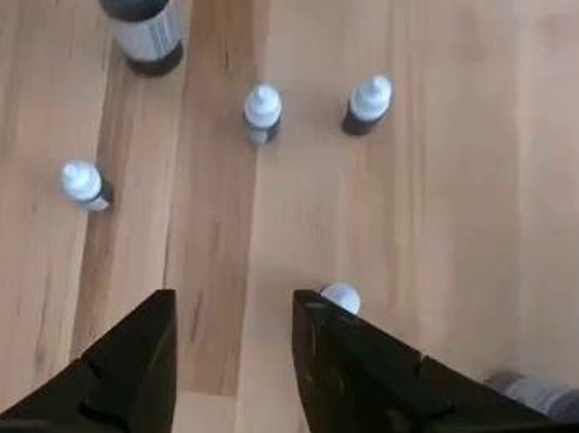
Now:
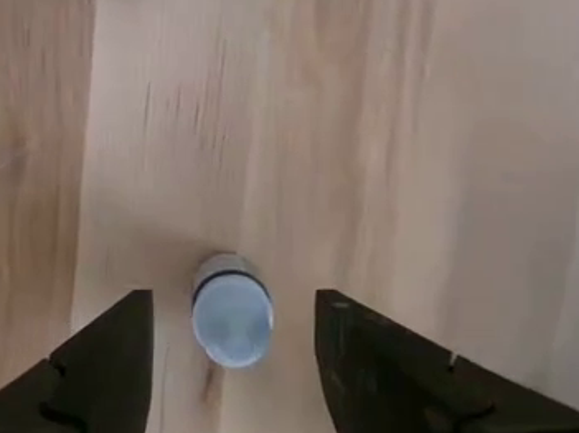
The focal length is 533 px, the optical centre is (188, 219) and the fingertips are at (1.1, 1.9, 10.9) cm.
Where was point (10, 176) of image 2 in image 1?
[212, 246]
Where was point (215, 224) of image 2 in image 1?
[321, 270]
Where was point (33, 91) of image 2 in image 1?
[225, 204]
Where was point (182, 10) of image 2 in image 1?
[299, 166]
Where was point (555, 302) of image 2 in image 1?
[515, 309]
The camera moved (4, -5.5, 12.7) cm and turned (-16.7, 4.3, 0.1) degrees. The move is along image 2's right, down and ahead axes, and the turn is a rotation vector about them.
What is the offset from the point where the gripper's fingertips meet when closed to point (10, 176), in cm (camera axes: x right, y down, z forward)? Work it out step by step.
Match in image 1: (212, 246)
Lens distortion: small
Without the rotation = (212, 246) rotated by (16.7, -4.3, -0.1) degrees = (172, 88)
Shift in x = 172 - 10 = 162 px
Pixels from centre = 172 - 188 = -16 px
Depth = (focal length · move right - pixels from centre · move ahead) / shift = (533 · 4 - (-16) · 12.7) / 162 = (2132 - (-203.2)) / 162 = 2335.2 / 162 = 14.4 cm
Right of the camera = (x - centre x) · depth / focal length = (10 - 188) · 14.4 / 533 = -4.8 cm
Down from the camera = (y - centre y) · depth / focal length = (176 - 219) · 14.4 / 533 = -1.2 cm
Offset = (right, down, depth) - fingertips = (-4.8, -1.2, 14.4) - (1.1, 1.9, 10.9) = (-5.9, -3.1, 3.5) cm
Between the fingers? no
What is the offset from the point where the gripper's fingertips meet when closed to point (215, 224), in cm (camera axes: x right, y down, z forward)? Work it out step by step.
Match in image 1: (321, 270)
Lens distortion: small
Without the rotation = (321, 270) rotated by (16.7, -4.3, -0.1) degrees = (281, 113)
Shift in y = 113 - 224 = -111 px
Pixels from centre = 113 - 219 = -106 px
Depth = (focal length · move down - pixels from centre · move ahead) / shift = (533 · (-5.5) - (-106) · 12.7) / (-111) = (-2931.5 - (-1346.2)) / (-111) = -1585.3 / (-111) = 14.3 cm
Right of the camera = (x - centre x) · depth / focal length = (215 - 188) · 14.3 / 533 = 0.7 cm
Down from the camera = (y - centre y) · depth / focal length = (224 - 219) · 14.3 / 533 = 0.1 cm
Offset = (right, down, depth) - fingertips = (0.7, 0.1, 14.3) - (1.1, 1.9, 10.9) = (-0.4, -1.8, 3.4) cm
Between the fingers? no
